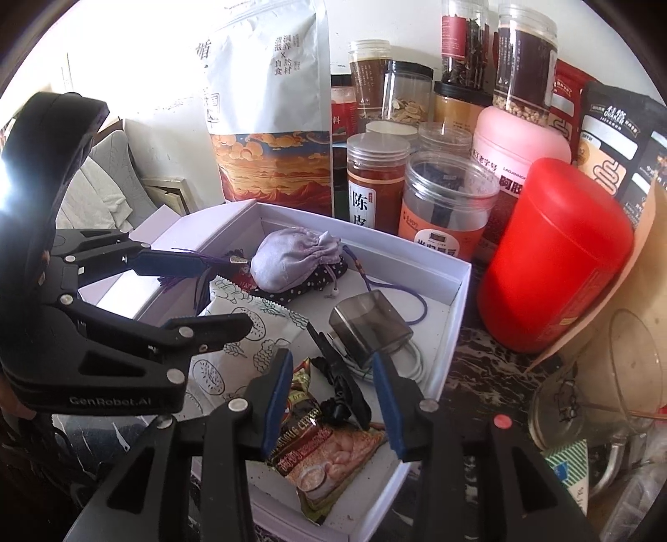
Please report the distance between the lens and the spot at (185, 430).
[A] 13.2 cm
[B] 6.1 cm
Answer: B
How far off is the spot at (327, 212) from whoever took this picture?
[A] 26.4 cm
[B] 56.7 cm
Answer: A
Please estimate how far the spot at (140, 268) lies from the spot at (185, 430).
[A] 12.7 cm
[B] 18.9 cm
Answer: A
